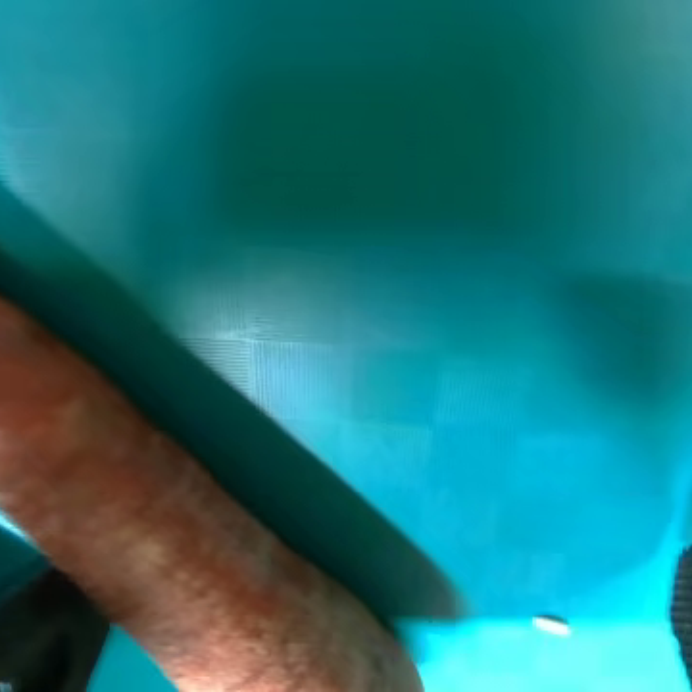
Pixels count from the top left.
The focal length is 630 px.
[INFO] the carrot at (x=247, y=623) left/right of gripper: Left
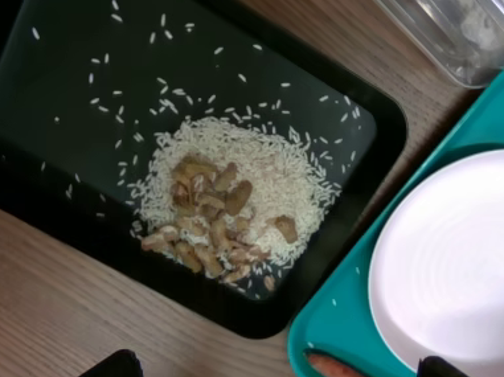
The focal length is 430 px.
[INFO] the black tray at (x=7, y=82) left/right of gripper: Left
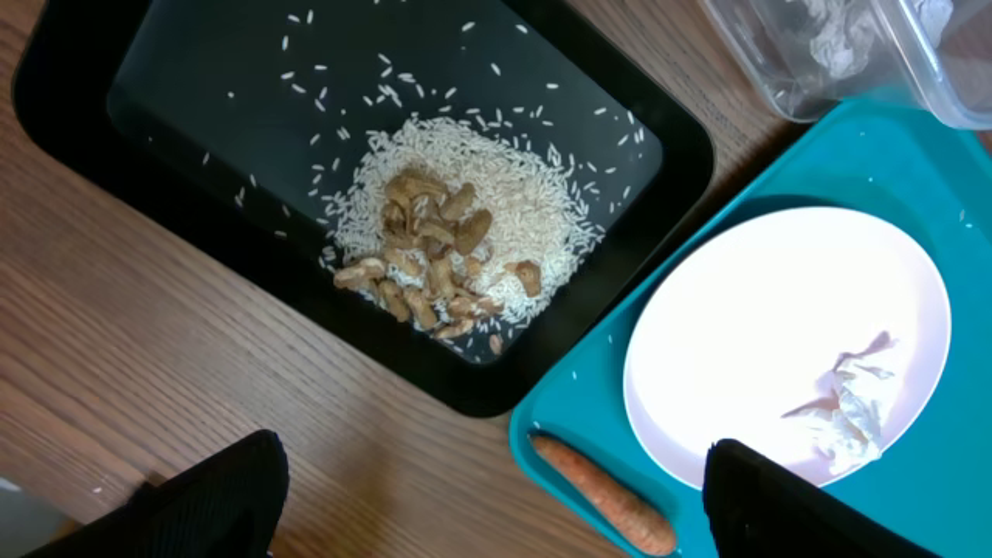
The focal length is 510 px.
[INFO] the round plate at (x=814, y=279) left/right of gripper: Right
